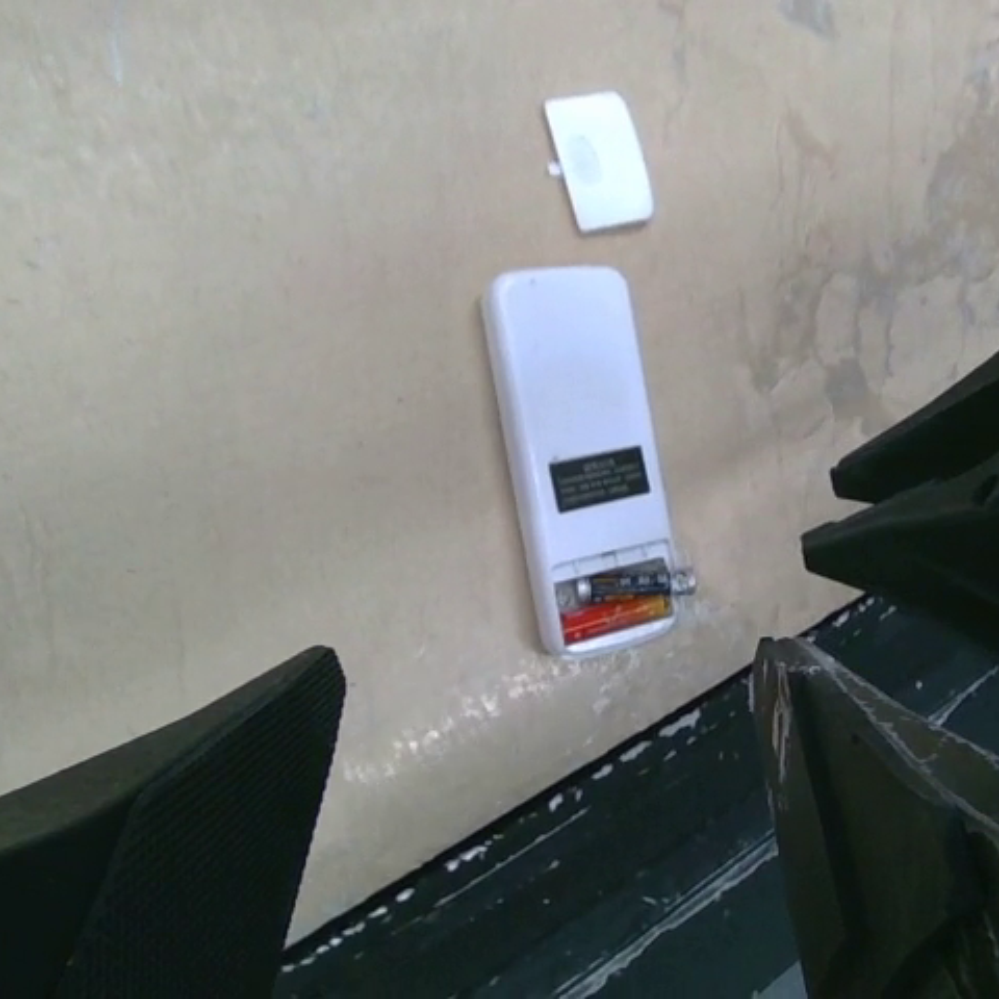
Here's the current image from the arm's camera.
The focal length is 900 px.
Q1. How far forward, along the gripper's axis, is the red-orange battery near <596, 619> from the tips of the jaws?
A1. 9.7 centimeters

